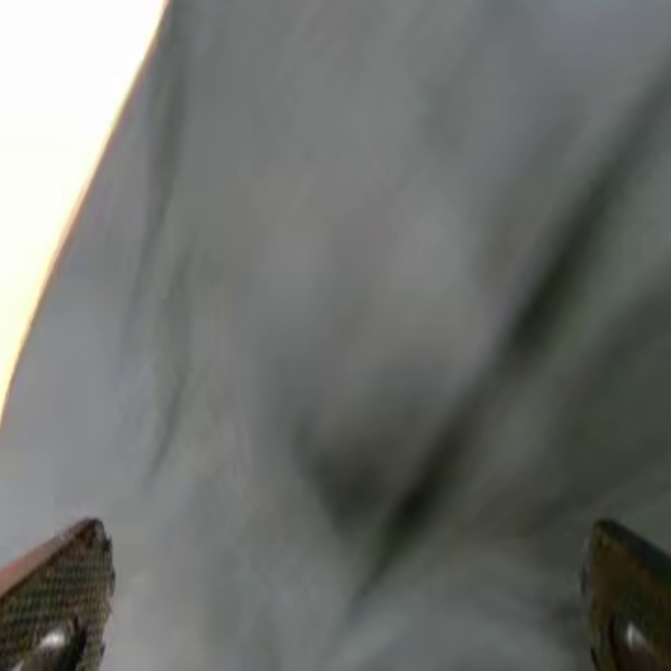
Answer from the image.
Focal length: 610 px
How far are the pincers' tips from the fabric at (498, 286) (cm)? 8.8 cm.
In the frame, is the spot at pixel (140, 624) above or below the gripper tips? Below.
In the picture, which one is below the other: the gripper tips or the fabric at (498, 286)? The gripper tips.
